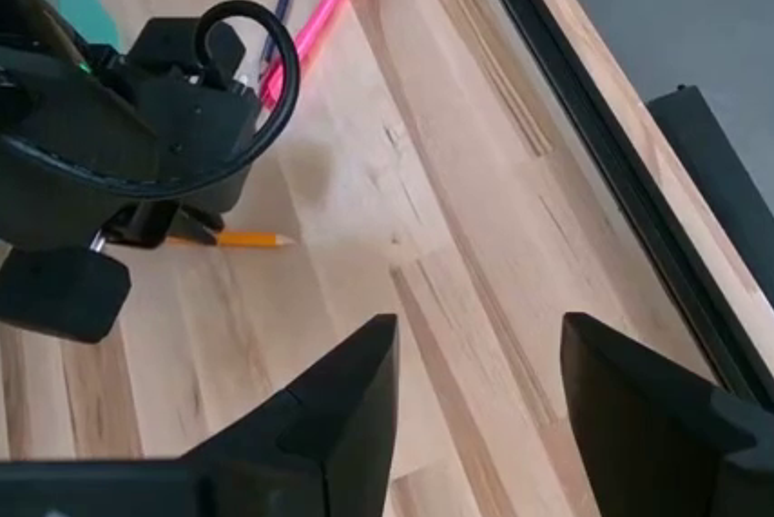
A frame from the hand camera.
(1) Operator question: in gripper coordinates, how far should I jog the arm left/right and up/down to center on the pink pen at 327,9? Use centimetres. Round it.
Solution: 9 cm to the left, 6 cm up.
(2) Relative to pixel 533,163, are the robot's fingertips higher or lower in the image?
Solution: Lower.
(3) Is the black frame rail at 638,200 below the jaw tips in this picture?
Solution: No.
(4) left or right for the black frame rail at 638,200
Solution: Right.
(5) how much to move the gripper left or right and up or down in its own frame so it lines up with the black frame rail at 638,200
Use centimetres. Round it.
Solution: 11 cm to the right, 5 cm down.
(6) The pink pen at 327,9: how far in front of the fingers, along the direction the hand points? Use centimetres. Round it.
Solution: 37 cm.
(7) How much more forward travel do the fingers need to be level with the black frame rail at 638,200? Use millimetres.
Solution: 238 mm.
